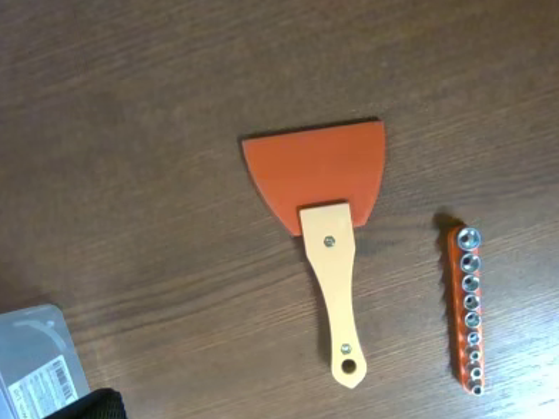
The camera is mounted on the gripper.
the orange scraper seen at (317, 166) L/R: left
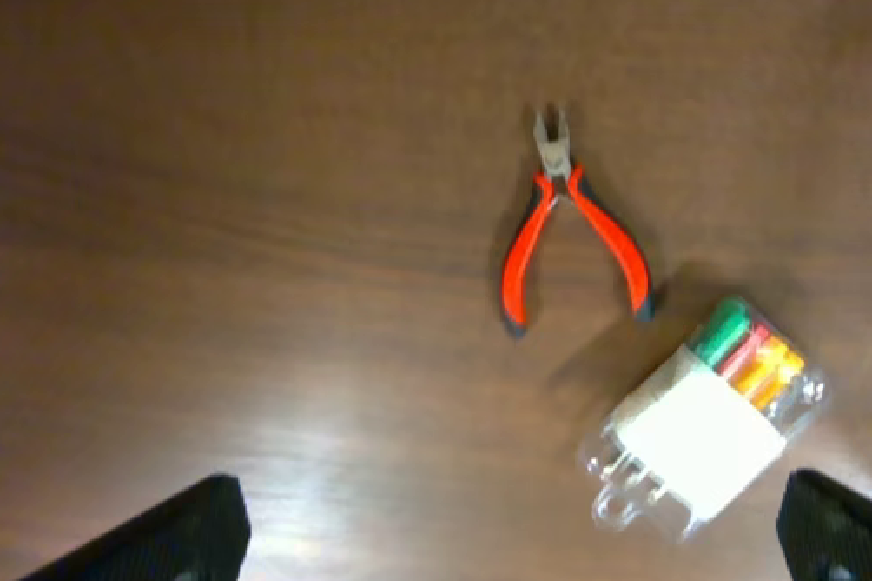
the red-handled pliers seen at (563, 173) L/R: right
